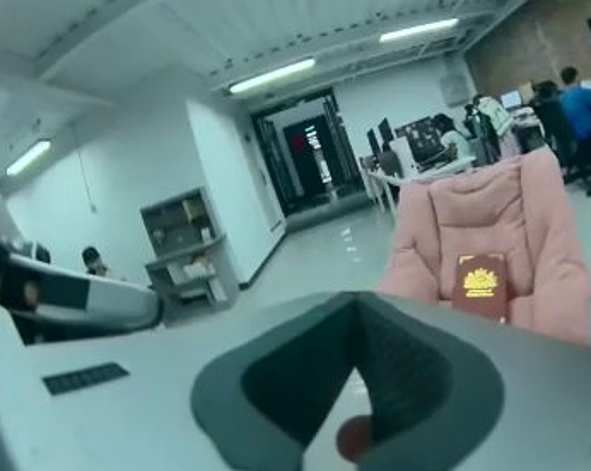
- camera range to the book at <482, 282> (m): 0.713
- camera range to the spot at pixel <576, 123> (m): 1.344
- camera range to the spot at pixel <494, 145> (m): 1.769
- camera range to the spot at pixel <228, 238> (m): 3.107
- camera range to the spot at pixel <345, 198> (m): 4.486
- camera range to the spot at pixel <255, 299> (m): 2.873
